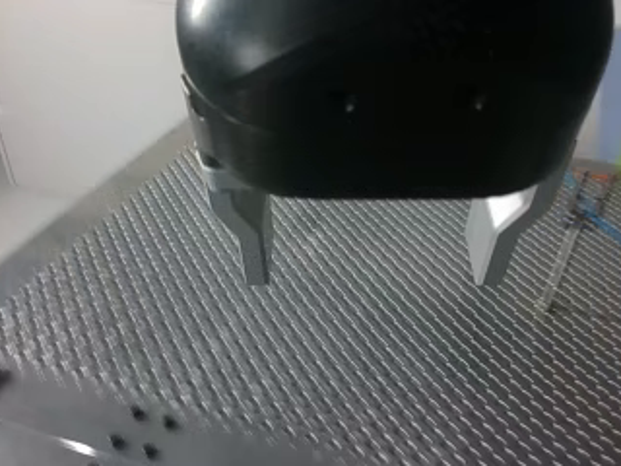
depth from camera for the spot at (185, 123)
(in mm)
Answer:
982 mm
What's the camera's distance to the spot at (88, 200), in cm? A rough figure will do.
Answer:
78 cm
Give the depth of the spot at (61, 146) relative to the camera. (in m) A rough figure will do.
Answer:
1.86 m
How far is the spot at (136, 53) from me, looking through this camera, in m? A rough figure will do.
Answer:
1.60 m
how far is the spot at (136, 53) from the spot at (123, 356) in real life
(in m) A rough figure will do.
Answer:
1.24 m
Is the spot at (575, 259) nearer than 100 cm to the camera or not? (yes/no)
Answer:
yes
